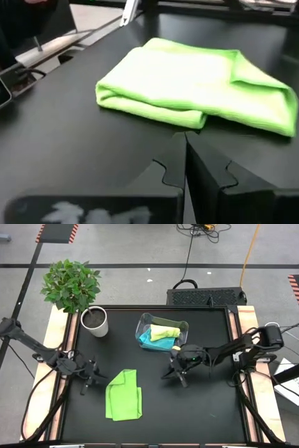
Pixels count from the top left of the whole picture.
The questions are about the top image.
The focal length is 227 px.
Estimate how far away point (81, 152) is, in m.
0.237
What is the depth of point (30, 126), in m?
0.269
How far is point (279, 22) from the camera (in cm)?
46.3
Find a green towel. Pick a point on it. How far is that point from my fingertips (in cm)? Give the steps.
Where the fingertips would meet: at (184, 141), depth ≈ 10.9 cm
Green towel: at (196, 87), depth ≈ 28.6 cm
Forward = object depth - fingertip depth = 28.6 - 10.9 = 17.7 cm
Right of the fingertips ≈ 3.3 cm
Down from the fingertips ≈ -3.8 cm
Straight-line distance = √(forward² + right² + down²) = √(17.7² + 3.3² + (-3.8)²) = 18.4 cm
